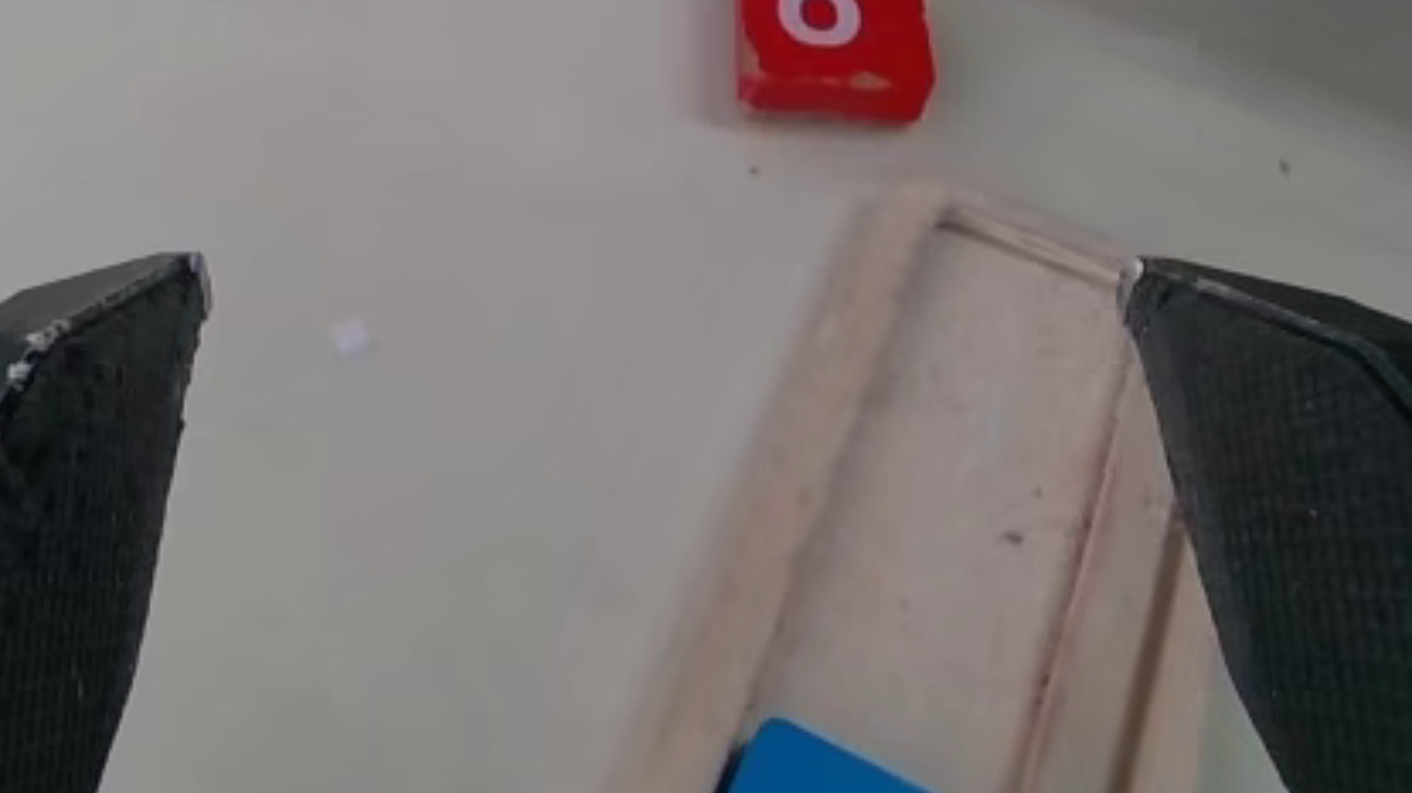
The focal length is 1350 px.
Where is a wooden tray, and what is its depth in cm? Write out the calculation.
Position in the image: (947, 583)
Opposite edges: (701, 589), (1197, 747)
Apparent span = sqrt((1197 - 701)^2 + (747 - 589)^2) = 521 px
Actual span ≈ 6.2 cm
Distance = focal length * actual span / apparent span = 1350 * 6.2 / 521 = 16.1 cm
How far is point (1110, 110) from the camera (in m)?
0.216
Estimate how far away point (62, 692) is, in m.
0.074
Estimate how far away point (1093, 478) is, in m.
0.177
